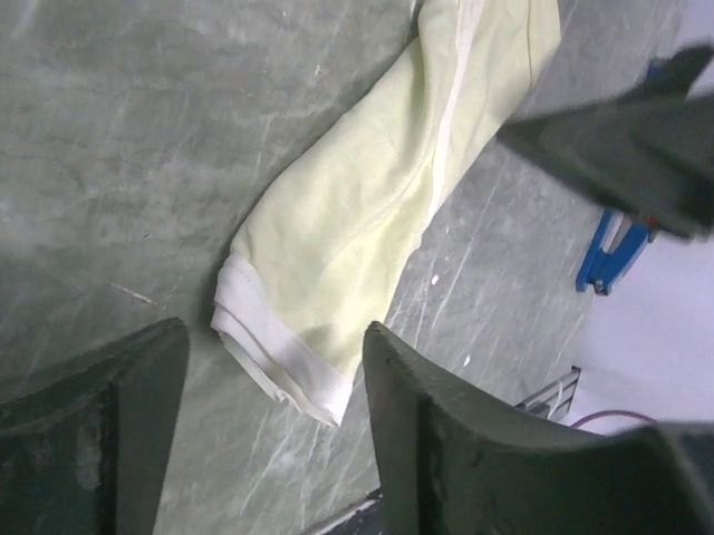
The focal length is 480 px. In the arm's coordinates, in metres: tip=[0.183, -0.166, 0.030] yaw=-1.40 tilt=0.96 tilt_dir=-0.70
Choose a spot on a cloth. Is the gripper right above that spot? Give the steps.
Cloth: pixel (327, 239)
Spot straight below the gripper: (252, 318)
Offset right in the picture ≈ 0.035 m
Offset up in the picture ≈ 0.020 m
Picture right, in the arm's axes = (cos(yaw), sin(yaw)) = (cos(-1.40), sin(-1.40)) = (0.170, -0.985)
Picture up, in the arm's axes = (-sin(yaw), cos(yaw)) = (0.985, 0.170)
Move = offset right × picture right + offset up × picture up = 0.035 × (0.170, -0.985) + 0.020 × (0.985, 0.170) = (0.026, -0.031) m
Target = tip + move = (0.183, -0.166) + (0.026, -0.031) = (0.209, -0.197) m
Distance to move = √(0.026² + (-0.031)²) = 0.040 m
Lined up (within 0.02 m)? 0.040 ≥ 0.02, so no
